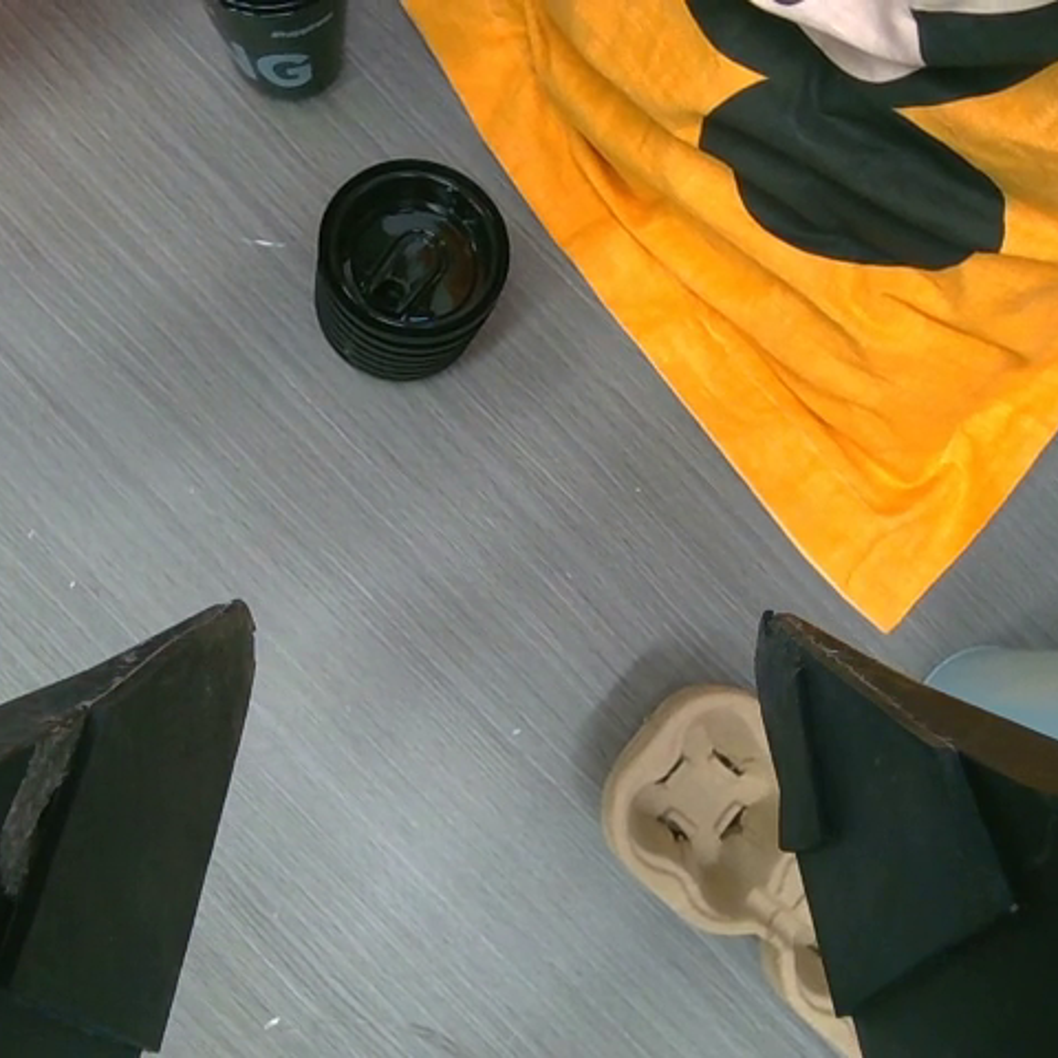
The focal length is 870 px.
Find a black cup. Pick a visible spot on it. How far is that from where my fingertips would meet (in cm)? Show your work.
Where the fingertips would meet: at (500, 632), depth: about 14.9 cm
Black cup: at (285, 42), depth: about 43.6 cm
Forward = object depth - fingertip depth = 43.6 - 14.9 = 28.7 cm
Right of the fingertips: about -11.5 cm
Down from the fingertips: about -26.5 cm
Total distance = sqrt(forward^2 + right^2 + down^2) = sqrt(28.7^2 + (-11.5)^2 + (-26.5)^2) = 40.7 cm
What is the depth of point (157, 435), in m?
0.469
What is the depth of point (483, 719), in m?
0.474
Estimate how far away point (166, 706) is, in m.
0.113
